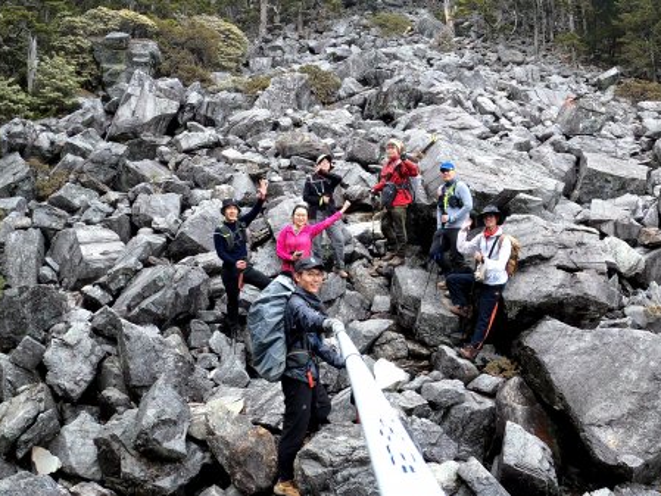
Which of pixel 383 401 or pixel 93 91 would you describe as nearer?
pixel 383 401

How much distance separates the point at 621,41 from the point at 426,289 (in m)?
48.6

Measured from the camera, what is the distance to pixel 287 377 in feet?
22.3

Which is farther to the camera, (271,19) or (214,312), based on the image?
(271,19)

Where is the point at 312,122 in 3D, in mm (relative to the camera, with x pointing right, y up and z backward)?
(-690, 4920, -22945)

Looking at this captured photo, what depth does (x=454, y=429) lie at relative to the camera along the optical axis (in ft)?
27.9

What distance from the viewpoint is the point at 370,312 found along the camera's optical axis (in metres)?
12.1

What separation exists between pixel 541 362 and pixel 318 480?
3.91 meters

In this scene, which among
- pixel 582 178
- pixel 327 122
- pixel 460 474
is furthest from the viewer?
pixel 327 122

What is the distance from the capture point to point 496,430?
8.56 m

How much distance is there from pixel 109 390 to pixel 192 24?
31.9 metres

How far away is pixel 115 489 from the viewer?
7.77 meters

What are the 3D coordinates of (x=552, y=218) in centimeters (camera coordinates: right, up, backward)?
(523, 69, -1369)

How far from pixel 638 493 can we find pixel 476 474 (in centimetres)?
211

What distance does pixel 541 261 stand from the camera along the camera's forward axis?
1078cm

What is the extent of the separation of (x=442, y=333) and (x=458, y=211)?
90.3 inches

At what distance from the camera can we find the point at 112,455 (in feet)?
25.7

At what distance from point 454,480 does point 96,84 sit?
29.5 m

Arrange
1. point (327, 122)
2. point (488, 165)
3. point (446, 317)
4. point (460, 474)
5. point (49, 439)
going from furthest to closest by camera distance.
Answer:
point (327, 122) > point (488, 165) > point (446, 317) > point (49, 439) > point (460, 474)

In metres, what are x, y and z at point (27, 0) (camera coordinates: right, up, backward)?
(-15.73, 12.84, -30.42)

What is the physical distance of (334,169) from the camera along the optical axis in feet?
56.1

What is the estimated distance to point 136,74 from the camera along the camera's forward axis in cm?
2547

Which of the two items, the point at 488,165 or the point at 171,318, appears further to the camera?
the point at 488,165
